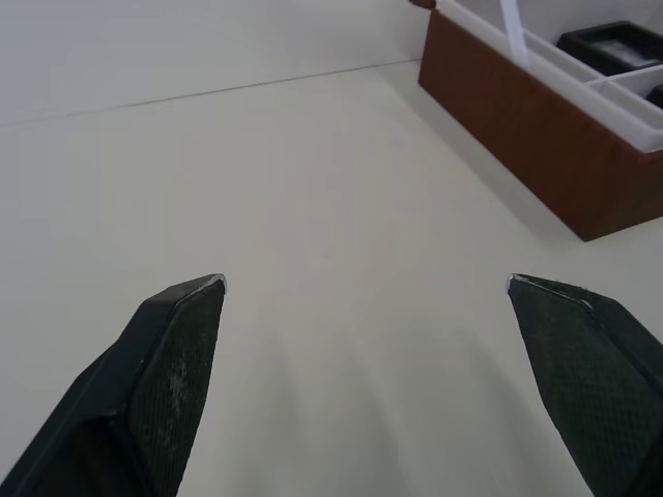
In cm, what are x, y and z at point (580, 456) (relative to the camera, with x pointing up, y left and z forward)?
(-3.7, -4.5, 7.2)

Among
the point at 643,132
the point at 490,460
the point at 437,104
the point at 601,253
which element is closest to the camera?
the point at 490,460

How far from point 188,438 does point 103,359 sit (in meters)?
0.023

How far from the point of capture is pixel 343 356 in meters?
0.153

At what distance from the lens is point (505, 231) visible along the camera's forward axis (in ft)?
0.667

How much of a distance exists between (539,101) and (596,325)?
16.8 centimetres

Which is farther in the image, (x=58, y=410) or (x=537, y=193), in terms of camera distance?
(x=537, y=193)

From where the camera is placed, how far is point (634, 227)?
20.3cm

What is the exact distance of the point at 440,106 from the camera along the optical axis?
0.915 ft

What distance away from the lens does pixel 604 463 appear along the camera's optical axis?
6.6cm

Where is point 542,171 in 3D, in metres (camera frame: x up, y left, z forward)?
(0.040, -0.109, 0.210)

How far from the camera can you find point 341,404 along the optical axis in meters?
0.142

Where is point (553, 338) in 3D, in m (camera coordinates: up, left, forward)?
(-0.018, -0.045, 0.082)

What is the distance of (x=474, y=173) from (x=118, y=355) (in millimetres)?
215

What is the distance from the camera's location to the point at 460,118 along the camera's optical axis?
0.263 m

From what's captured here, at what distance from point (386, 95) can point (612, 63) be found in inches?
6.05

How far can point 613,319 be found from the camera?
0.227ft

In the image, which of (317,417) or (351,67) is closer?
(317,417)

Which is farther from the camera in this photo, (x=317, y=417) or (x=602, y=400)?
(x=317, y=417)

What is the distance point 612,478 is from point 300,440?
0.091 metres

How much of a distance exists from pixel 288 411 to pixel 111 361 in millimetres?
89

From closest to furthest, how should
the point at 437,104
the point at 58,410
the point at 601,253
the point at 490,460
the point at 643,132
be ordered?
the point at 58,410
the point at 490,460
the point at 643,132
the point at 601,253
the point at 437,104

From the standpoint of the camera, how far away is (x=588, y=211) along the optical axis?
189 millimetres
